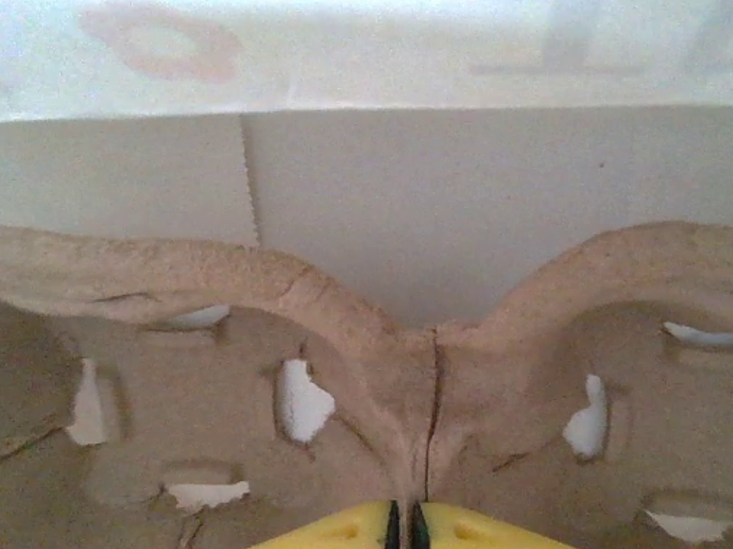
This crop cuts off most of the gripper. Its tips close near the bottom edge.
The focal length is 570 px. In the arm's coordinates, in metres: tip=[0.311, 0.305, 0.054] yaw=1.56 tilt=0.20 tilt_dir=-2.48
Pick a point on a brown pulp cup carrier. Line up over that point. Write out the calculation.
Brown pulp cup carrier: at (437, 395)
Where the gripper would land: (418, 484)
Offset right in the picture ≈ 0.003 m
Offset up in the picture ≈ 0.017 m
Picture right, in the arm's axes = (cos(yaw), sin(yaw)) = (cos(1.56), sin(1.56)) = (0.011, 1.000)
Picture up, in the arm's axes = (-sin(yaw), cos(yaw)) = (-1.000, 0.011)
Move = offset right × picture right + offset up × picture up = 0.003 × (0.011, 1.000) + 0.017 × (-1.000, 0.011) = (-0.017, 0.003) m
Target = tip + move = (0.311, 0.305) + (-0.017, 0.003) = (0.294, 0.308) m
Distance to move = √((-0.017)² + 0.003²) = 0.017 m
Lined up before moving (within 0.02 m)? 0.017 < 0.02, so yes
